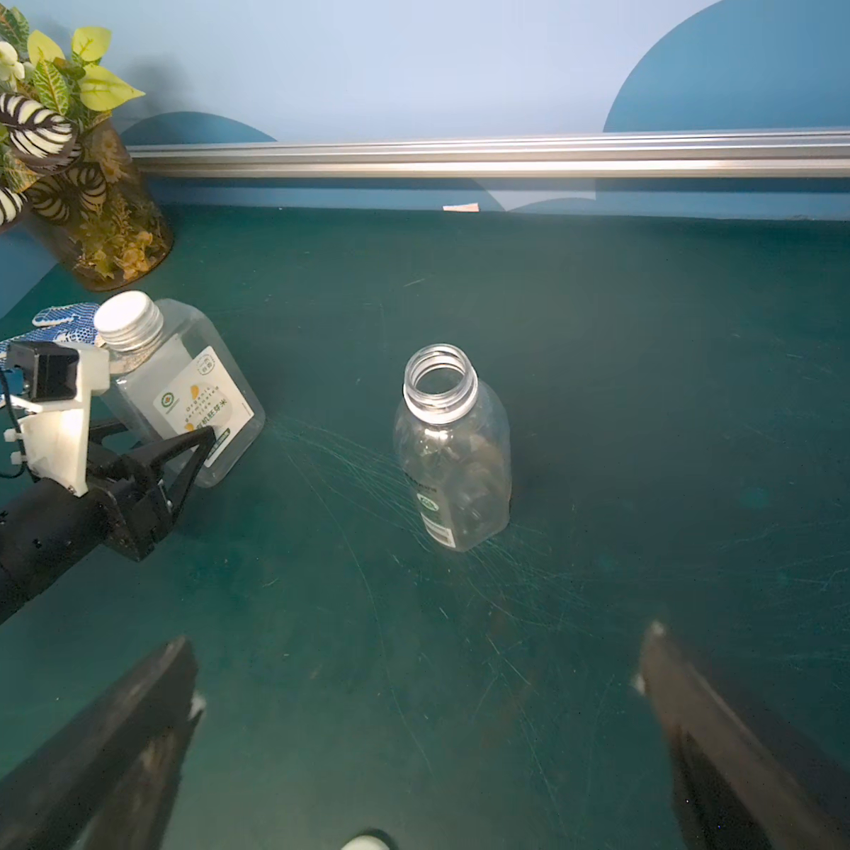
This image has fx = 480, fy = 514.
From the tips of the fingers, how far forward along the approach axis is the uncapped round bottle at (453, 455)?
around 6.5 inches
find the forward offset of the rectangular bottle at (188, 396) from the fingertips along the approach axis
around 10.8 inches
You're trying to reach the white cap at (128, 318). Move left or right?
left
